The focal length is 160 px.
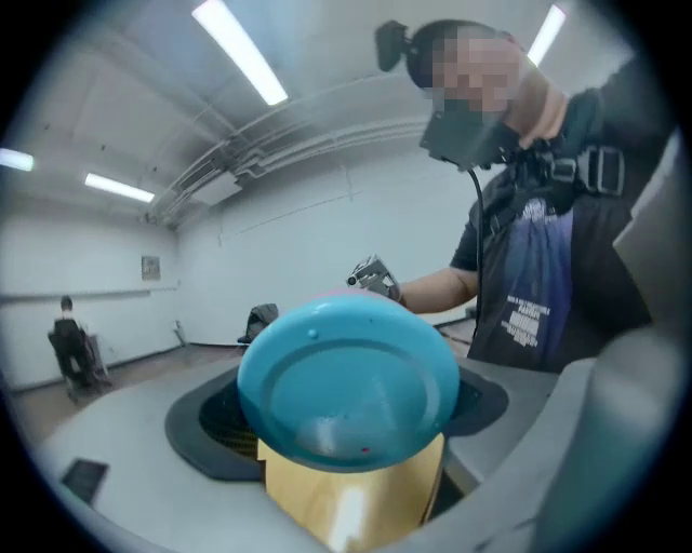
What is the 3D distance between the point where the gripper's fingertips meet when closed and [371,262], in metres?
0.253

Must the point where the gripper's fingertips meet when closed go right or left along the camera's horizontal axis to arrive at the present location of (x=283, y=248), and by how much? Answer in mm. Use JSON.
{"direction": "left", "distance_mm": 1055}

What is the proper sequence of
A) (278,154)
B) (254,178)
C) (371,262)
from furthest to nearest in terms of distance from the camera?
(254,178), (278,154), (371,262)

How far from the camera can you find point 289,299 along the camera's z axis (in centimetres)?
263.2

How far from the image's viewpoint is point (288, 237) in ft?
8.660

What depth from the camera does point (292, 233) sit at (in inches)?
103.45

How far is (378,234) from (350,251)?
0.496m

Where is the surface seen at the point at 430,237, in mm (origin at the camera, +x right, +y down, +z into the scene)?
(1298, -551, 2295)

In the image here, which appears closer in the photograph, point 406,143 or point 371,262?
point 371,262

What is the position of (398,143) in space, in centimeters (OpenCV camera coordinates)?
(91.8, -227.2, 232.8)

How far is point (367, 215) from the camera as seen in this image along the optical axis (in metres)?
2.447

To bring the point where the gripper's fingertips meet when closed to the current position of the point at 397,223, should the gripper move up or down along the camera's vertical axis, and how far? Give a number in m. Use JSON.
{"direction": "up", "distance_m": 0.821}

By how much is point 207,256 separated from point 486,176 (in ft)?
18.505

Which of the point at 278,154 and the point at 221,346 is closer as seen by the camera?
the point at 278,154

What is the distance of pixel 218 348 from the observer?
2671mm

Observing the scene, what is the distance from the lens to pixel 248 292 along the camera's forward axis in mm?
2748

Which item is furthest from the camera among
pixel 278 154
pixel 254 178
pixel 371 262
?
pixel 254 178

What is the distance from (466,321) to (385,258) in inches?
64.34

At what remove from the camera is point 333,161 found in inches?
99.15

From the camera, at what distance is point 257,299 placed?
8.913ft

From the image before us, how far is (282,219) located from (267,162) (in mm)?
977

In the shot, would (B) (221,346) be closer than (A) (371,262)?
No

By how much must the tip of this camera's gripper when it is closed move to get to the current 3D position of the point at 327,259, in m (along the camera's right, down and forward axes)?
(-0.301, -0.264, 2.433)

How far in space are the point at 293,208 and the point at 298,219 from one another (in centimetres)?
23.4

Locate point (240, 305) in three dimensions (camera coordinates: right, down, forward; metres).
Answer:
(-2.001, 0.612, 2.770)

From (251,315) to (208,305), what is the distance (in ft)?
6.476

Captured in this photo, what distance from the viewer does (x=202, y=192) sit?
222.6cm
